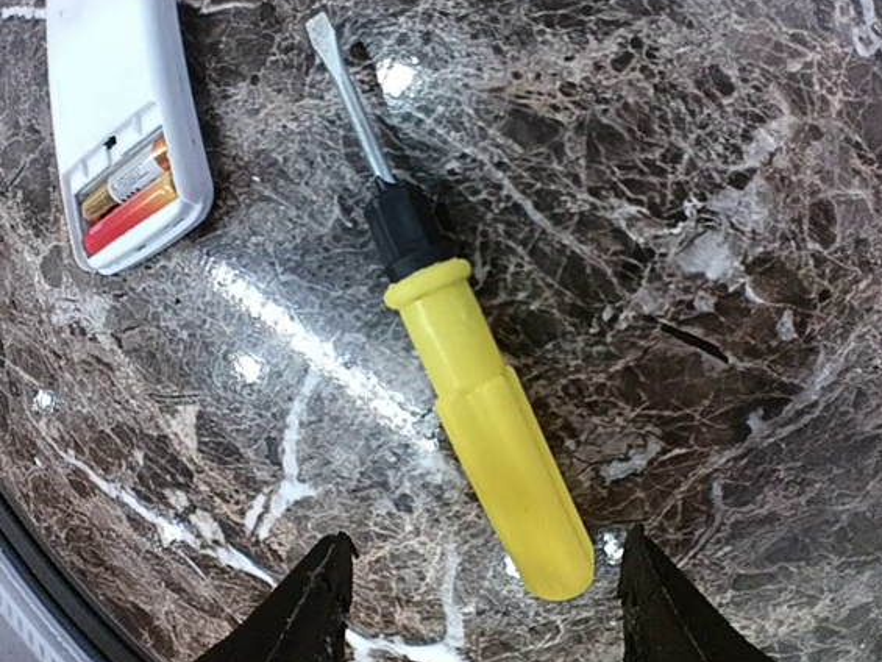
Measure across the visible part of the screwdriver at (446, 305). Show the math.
Actual size ≈ 1.6 cm
Endpoints: (404, 325), (473, 293)
Apparent size = sqrt((473 - 404)^2 + (325 - 293)^2) = 76 px
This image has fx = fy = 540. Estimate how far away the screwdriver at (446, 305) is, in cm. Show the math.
Distance = focal length * actual size / apparent size = 540 * 1.6 / 76 = 11.4 cm
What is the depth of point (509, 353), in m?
0.12
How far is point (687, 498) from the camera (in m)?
0.11
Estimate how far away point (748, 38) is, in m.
0.10
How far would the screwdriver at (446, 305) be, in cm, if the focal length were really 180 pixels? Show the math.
Distance = focal length * actual size / apparent size = 180 * 1.6 / 76 = 3.8 cm
